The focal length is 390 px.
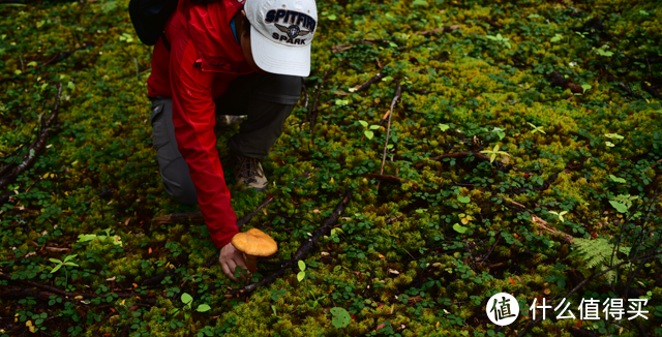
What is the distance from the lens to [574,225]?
3332 millimetres

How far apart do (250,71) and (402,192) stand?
73.0 inches

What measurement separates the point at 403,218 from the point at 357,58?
2881mm

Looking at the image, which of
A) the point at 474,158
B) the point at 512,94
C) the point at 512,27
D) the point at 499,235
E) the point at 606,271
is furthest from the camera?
the point at 512,27

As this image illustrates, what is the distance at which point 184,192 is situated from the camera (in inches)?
146

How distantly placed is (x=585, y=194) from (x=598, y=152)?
2.41ft

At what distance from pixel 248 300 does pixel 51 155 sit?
10.4 ft

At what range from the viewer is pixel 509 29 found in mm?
6113

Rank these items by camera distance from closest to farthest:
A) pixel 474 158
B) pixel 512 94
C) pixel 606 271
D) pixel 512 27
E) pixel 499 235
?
1. pixel 606 271
2. pixel 499 235
3. pixel 474 158
4. pixel 512 94
5. pixel 512 27

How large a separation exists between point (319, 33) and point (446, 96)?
2416 mm

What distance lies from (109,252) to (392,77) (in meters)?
3.85

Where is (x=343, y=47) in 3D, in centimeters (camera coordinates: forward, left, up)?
(579, -19, 181)

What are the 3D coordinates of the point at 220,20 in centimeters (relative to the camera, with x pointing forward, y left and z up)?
(299, 85, 114)

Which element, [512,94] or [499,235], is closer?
[499,235]

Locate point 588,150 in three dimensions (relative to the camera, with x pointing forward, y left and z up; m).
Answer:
(4.15, -2.75, 0.19)

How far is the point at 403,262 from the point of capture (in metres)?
3.27

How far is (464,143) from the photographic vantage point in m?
4.28

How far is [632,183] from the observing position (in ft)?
12.2

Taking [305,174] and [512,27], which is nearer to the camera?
[305,174]

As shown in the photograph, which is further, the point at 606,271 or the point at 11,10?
the point at 11,10

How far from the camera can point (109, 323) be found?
9.53 feet

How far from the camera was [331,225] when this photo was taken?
3.55 metres

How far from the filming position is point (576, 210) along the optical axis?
140 inches
